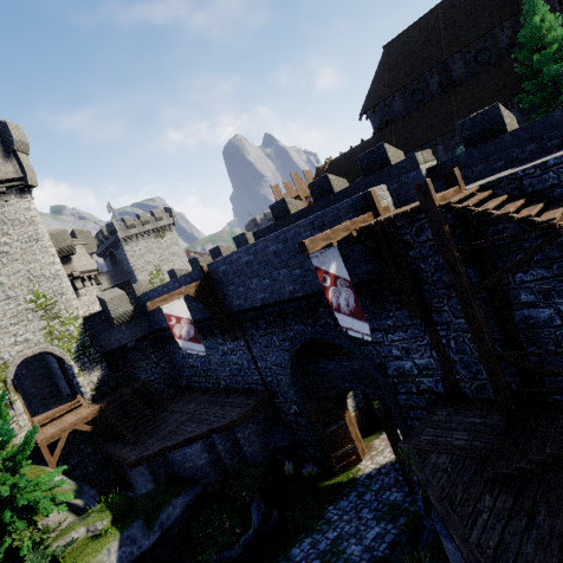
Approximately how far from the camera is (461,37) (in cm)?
3154

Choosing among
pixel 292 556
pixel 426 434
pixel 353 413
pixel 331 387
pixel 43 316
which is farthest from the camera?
pixel 43 316

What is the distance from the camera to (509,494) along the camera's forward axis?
797cm

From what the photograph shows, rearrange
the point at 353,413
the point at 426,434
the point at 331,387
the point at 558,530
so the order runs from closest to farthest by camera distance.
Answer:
the point at 558,530
the point at 426,434
the point at 331,387
the point at 353,413

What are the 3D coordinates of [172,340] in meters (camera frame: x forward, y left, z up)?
(25.04, 7.22, -3.83)

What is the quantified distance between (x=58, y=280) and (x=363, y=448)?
20.1m

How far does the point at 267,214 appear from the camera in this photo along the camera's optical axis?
7188 centimetres

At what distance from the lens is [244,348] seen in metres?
19.4

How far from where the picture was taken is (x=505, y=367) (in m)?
10.6

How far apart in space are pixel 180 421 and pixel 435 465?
13995 millimetres

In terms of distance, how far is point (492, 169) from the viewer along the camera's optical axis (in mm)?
12129

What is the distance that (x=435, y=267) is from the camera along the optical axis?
429 inches

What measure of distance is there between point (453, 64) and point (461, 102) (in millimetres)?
4186

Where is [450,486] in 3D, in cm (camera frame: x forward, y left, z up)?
(879, -382, -465)

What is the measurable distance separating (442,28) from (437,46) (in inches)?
63.6

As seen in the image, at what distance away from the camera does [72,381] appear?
23.4m

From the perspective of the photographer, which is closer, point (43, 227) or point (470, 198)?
point (470, 198)

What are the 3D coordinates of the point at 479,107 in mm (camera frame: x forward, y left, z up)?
(29819, -15785, 13944)

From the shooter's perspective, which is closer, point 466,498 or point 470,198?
point 466,498

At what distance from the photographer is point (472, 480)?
8.69 meters

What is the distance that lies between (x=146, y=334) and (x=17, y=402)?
7618 mm

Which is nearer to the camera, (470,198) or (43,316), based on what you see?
(470,198)

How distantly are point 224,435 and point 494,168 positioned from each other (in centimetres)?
1539
